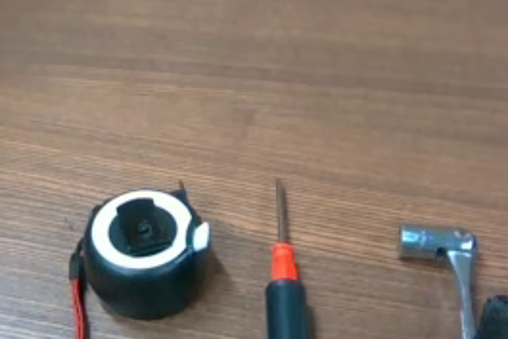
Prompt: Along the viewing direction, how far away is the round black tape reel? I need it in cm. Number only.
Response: 27.3

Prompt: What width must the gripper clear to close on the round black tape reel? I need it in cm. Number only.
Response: 5.4

